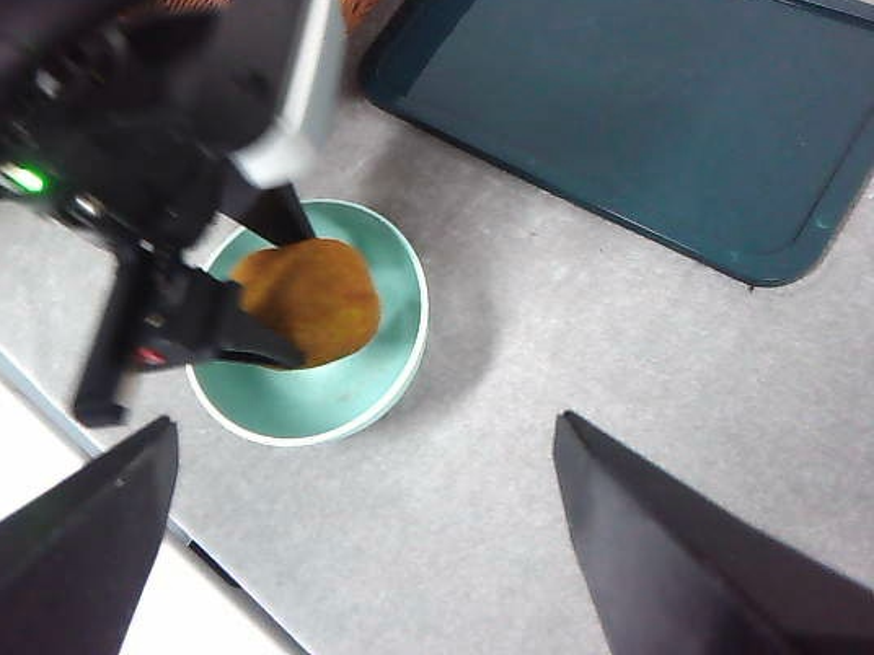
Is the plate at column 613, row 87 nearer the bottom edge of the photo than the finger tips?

No.

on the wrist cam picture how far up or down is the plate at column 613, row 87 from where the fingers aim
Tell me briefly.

16mm up relative to the gripper axis.

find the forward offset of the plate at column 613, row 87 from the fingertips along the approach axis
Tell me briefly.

302mm.

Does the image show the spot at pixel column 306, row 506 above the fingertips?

No.

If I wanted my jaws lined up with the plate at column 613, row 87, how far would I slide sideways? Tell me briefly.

Something like 134mm right.

